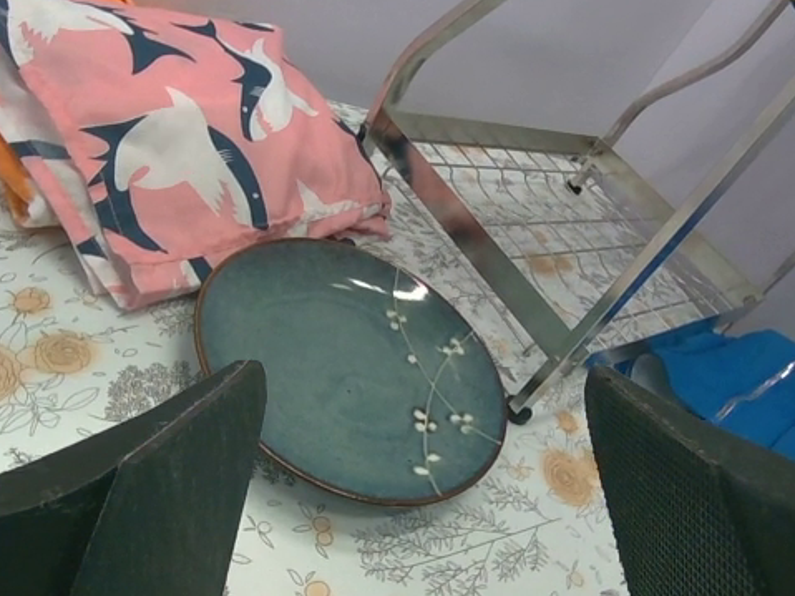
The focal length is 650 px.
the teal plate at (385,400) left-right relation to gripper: Left
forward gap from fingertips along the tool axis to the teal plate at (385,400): 14 centimetres
